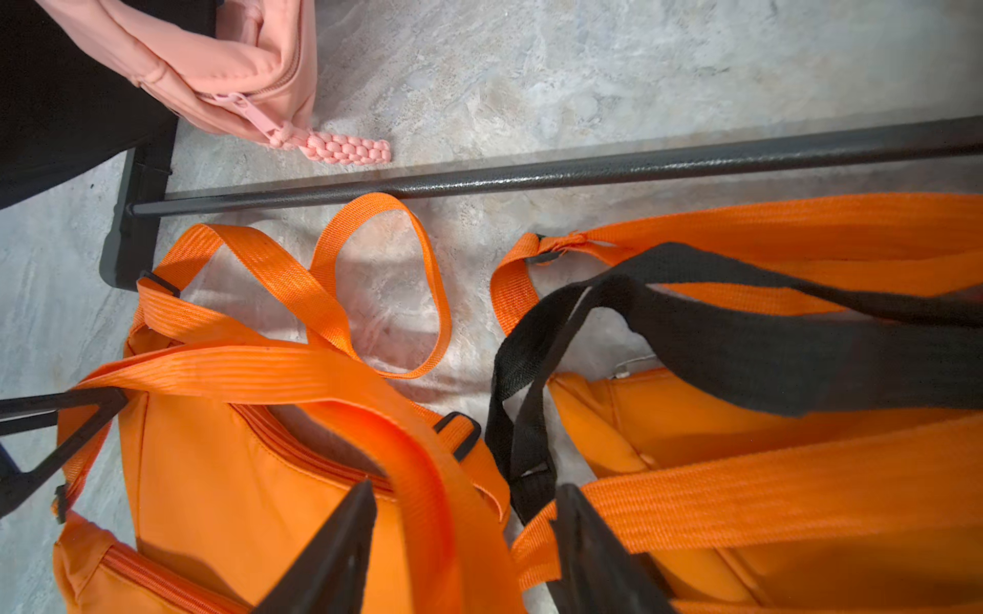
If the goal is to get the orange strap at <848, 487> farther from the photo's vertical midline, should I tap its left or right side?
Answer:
left
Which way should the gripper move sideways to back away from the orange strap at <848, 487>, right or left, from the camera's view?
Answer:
left
